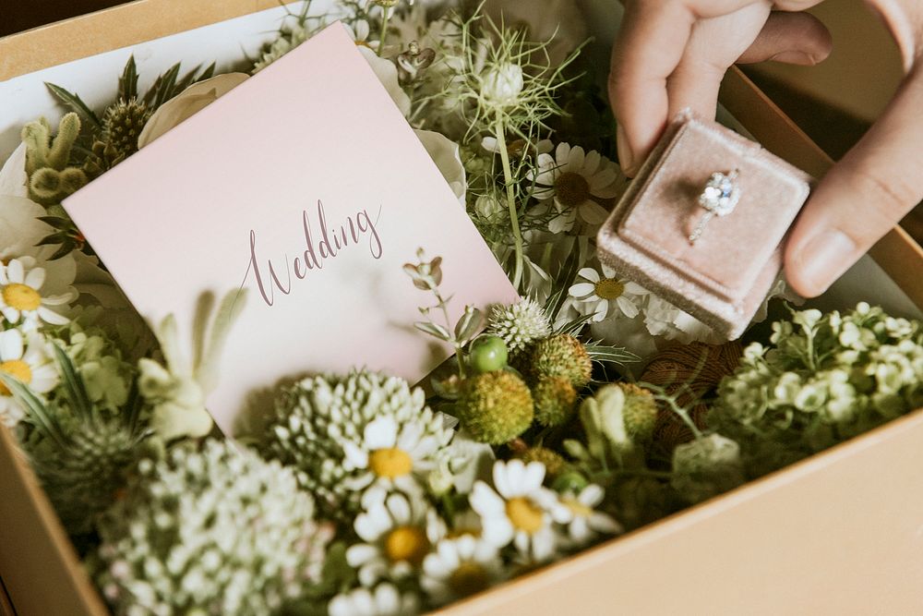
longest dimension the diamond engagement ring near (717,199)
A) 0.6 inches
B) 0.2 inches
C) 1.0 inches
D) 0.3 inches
C
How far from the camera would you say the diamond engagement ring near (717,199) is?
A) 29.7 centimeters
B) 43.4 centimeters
A
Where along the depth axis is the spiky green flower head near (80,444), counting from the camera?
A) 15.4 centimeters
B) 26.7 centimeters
B
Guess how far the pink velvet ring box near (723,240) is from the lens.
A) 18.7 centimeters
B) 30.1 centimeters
B
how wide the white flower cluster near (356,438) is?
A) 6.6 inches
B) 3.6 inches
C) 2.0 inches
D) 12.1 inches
C
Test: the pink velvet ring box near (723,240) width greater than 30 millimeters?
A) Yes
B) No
A
